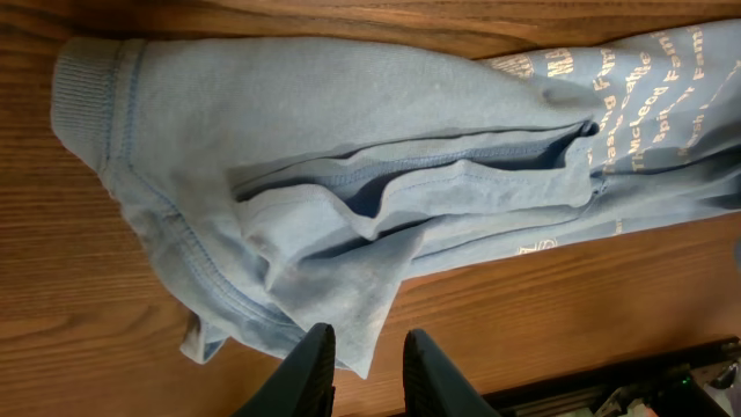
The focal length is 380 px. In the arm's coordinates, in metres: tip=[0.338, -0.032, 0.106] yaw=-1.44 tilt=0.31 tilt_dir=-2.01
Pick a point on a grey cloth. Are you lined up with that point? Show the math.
Grey cloth: at (325, 168)
Where the gripper would land: (314, 164)
Gap right in the picture ≈ 0.005 m
Gap up in the picture ≈ -0.003 m
Picture right, in the arm's axes = (cos(yaw), sin(yaw)) = (cos(-1.44), sin(-1.44)) = (0.130, -0.991)
Picture up, in the arm's axes = (-sin(yaw), cos(yaw)) = (0.991, 0.130)
Move = gap right × picture right + gap up × picture up = 0.005 × (0.130, -0.991) + (-0.003) × (0.991, 0.130) = (-0.002, -0.005) m
New position = tip + move = (0.338, -0.032) + (-0.002, -0.005) = (0.336, -0.037) m
Length of the move = √((-0.002)² + (-0.005)²) = 0.005 m
Lined up (within 0.02 m)? 0.005 < 0.02, so yes
